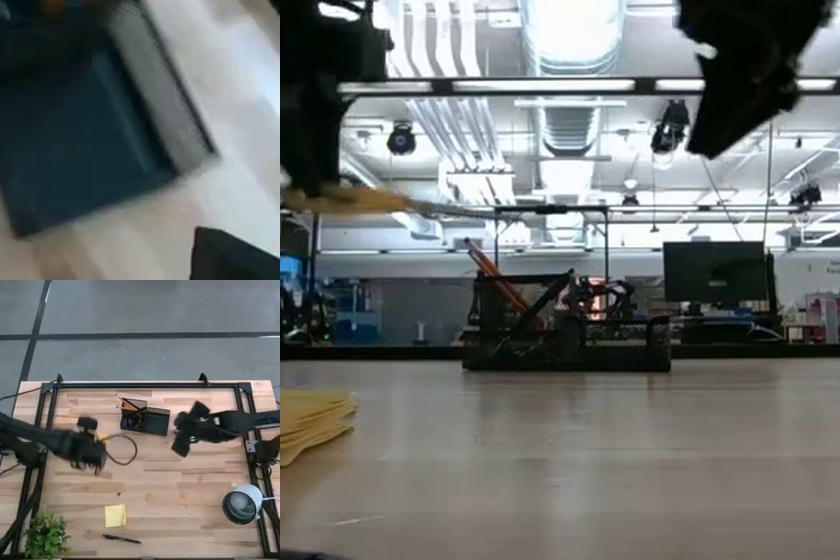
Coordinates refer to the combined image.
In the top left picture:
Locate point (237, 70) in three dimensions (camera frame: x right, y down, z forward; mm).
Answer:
(63, -46, 391)

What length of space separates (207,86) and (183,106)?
69mm

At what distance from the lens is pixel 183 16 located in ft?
1.283

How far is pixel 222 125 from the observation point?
0.369 metres

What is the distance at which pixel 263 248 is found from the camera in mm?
348

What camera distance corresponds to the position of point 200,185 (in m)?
0.347

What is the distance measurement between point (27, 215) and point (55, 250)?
0.078ft

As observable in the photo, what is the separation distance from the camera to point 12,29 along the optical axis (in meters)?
0.286

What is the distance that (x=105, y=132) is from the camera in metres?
0.333

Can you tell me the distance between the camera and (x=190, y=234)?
0.332m

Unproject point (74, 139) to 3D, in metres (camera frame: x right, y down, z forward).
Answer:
(-0.039, 0.000, 0.324)

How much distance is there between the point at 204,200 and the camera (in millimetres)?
344
